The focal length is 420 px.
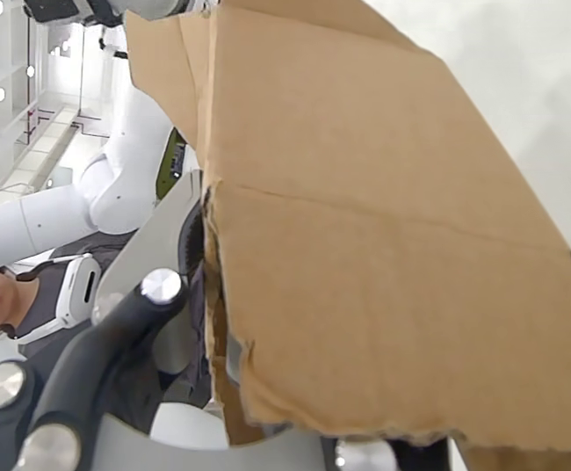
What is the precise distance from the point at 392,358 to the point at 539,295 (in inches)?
1.52

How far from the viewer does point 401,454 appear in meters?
0.072

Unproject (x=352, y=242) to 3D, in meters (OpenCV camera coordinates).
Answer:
(0.013, 0.001, 0.087)

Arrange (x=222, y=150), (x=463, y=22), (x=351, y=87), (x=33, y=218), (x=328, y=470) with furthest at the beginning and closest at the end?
1. (x=33, y=218)
2. (x=463, y=22)
3. (x=351, y=87)
4. (x=222, y=150)
5. (x=328, y=470)

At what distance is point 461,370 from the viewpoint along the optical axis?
79 mm

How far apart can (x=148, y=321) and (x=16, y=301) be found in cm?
99.1

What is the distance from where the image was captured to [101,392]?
0.230ft

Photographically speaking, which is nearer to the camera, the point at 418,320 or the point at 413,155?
the point at 418,320

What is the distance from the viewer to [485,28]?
0.790ft

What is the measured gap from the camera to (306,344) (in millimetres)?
73

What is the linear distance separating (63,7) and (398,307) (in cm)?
29.6

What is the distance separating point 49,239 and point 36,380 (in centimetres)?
56.8

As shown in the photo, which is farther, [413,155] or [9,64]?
[9,64]

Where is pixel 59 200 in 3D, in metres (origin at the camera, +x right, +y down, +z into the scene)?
(-0.318, -0.046, 0.553)

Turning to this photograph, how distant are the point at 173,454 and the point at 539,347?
0.226 feet

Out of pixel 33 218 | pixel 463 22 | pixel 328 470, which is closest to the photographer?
pixel 328 470

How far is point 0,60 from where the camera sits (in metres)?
5.434

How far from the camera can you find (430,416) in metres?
0.073

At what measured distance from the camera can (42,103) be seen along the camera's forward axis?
6119 millimetres

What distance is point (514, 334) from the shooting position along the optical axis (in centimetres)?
8.6

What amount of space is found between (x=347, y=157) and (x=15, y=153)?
23.725 ft

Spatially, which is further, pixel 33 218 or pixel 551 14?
pixel 33 218

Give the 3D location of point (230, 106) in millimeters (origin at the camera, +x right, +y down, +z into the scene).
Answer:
(-13, -31, 97)
